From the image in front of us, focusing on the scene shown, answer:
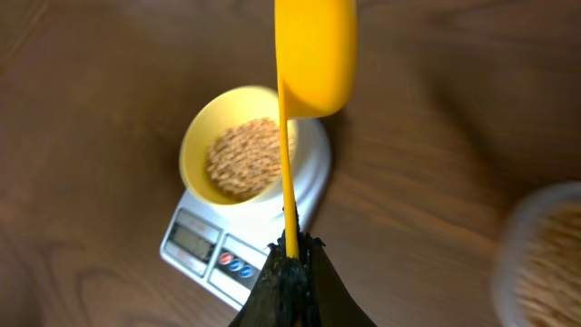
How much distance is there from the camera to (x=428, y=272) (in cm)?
25.5

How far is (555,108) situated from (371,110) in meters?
0.162

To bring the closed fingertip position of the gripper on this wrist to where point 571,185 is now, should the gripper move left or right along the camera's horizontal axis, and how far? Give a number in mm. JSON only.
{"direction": "right", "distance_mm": 176}

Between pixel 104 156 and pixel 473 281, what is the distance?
0.503 meters

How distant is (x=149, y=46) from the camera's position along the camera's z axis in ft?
1.712

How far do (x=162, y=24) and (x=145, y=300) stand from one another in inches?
17.94

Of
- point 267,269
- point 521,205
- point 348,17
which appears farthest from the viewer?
point 521,205

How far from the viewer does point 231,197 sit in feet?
0.951

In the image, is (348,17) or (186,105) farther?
(186,105)

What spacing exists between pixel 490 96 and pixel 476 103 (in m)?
0.014

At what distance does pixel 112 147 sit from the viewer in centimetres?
46.1

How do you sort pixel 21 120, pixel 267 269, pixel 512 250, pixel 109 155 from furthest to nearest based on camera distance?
pixel 21 120, pixel 109 155, pixel 512 250, pixel 267 269

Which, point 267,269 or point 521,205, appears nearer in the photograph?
point 267,269

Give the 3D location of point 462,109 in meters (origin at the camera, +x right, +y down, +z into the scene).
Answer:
(0.175, -0.052, 0.293)

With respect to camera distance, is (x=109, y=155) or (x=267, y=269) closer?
(x=267, y=269)

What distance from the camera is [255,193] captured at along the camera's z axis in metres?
0.287

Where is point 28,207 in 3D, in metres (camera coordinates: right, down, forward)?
(-0.429, 0.076, 0.483)

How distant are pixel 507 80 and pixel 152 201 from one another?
0.434 metres

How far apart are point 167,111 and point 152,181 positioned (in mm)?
111

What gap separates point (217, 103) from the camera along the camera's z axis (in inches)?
11.79

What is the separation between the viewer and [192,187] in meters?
0.275

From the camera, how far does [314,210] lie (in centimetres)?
31.0

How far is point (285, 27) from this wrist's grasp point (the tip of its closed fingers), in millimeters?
80

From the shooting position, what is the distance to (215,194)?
0.284 m

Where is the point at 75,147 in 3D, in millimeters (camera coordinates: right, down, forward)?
(-358, -24, 494)

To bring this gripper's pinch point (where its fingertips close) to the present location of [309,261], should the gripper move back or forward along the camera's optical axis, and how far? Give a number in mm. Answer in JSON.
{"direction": "back", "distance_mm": 17}

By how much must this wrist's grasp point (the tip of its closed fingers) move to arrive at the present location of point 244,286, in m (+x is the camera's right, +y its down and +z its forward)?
(-0.042, 0.088, 0.196)
